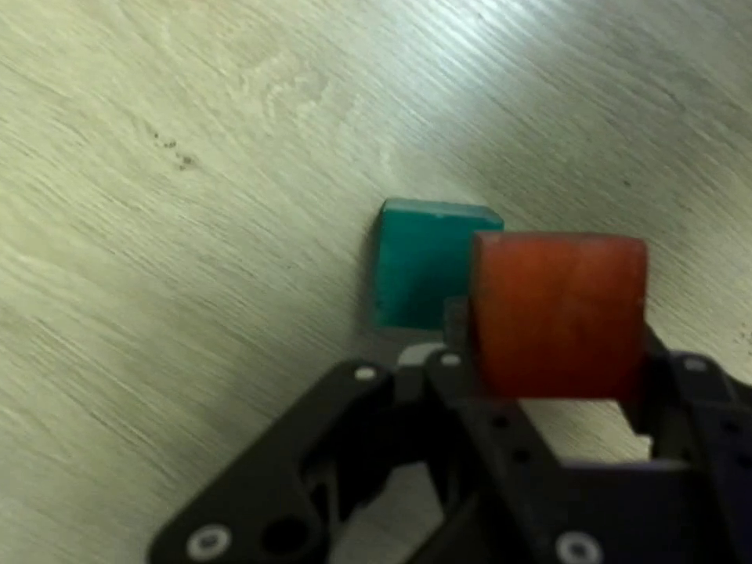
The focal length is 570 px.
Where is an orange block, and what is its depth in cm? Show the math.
Pixel: (558, 283)
Opposite edges: (472, 313), (643, 317)
Size in pixels = √((643 - 472)² + (317 - 313)²) = 171 px
Actual size ≈ 4.0 cm
Distance = focal length · actual size / size in pixels = 570 · 4.0 / 171 = 13.3 cm
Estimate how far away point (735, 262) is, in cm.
29.2
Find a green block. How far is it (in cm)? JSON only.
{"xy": [426, 228], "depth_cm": 22.3}
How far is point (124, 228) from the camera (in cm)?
28.0
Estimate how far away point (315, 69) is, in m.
0.268
